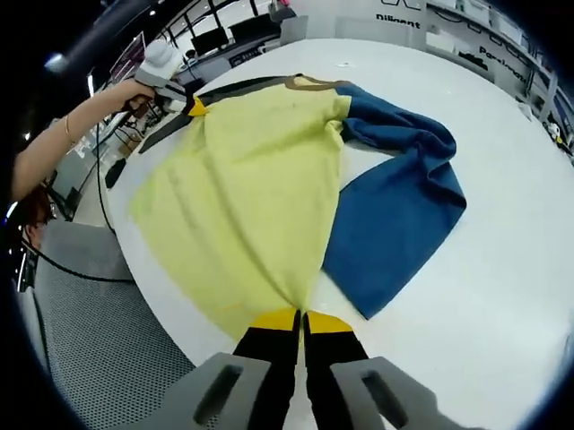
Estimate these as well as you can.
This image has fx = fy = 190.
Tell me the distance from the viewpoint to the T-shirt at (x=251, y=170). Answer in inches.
Looks like 7.4 in.
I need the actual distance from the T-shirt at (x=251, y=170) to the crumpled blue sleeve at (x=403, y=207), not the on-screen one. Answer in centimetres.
15.1 cm or so.
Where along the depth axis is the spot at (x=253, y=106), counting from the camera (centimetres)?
26.1 cm, roughly.
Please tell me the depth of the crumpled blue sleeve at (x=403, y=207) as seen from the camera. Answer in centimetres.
I'd estimate 13.9 cm.
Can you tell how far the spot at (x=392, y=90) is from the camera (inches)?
It's about 9.4 in away.
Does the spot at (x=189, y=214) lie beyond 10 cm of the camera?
yes
